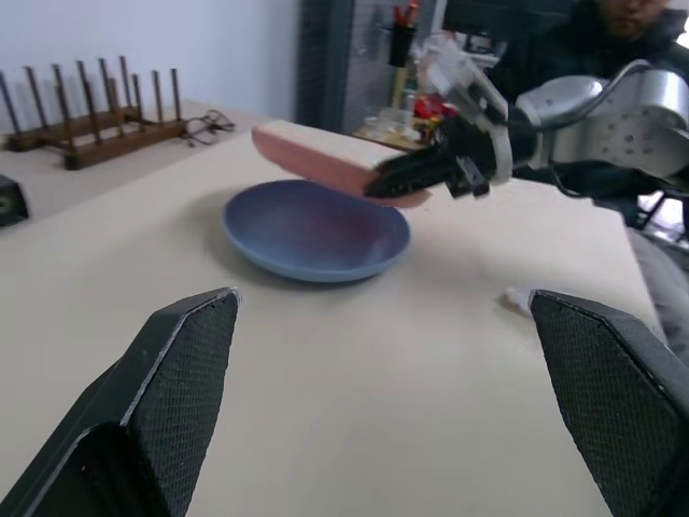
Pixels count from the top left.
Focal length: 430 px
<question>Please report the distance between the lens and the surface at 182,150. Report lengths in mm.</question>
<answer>Close to 600 millimetres.</answer>
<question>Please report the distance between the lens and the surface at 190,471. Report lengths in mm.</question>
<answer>Close to 73 millimetres.</answer>
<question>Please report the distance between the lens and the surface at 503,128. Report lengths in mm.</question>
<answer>Close to 317 millimetres.</answer>
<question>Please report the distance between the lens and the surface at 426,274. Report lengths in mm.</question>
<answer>Close to 397 millimetres.</answer>
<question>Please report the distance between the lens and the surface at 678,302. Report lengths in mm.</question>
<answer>Close to 792 millimetres.</answer>
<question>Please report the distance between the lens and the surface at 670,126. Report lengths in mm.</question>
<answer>Close to 292 millimetres.</answer>
